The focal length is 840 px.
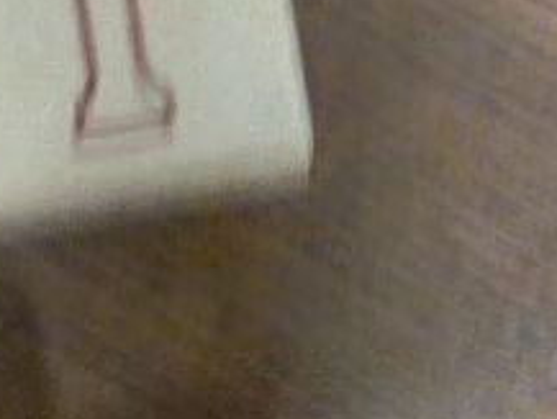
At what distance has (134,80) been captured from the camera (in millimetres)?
71

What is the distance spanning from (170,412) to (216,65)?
4.9cm

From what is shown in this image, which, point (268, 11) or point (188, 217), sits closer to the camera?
point (268, 11)

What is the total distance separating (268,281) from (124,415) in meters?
0.02

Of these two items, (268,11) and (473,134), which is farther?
(473,134)

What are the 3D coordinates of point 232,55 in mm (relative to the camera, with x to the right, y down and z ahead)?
(-4, -13, 73)

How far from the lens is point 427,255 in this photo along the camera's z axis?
0.11m

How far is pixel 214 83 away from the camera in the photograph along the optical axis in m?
0.07

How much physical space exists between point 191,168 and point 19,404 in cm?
4.6

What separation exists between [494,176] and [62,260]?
0.175 ft

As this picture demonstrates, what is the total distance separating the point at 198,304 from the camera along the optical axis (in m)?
0.10

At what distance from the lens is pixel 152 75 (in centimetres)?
7.2

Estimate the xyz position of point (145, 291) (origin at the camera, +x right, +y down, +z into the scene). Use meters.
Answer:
(-0.017, 0.010, 0.102)

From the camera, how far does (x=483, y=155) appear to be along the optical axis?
0.11 meters

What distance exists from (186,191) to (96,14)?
1.7 centimetres

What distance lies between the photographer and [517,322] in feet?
0.36

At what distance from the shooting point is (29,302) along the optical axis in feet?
0.33

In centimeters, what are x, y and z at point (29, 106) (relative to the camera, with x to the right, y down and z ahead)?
(-2.1, -0.9, 7.0)

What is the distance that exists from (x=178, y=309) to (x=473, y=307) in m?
0.04

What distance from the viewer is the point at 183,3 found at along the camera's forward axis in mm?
72

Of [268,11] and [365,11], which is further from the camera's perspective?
[365,11]
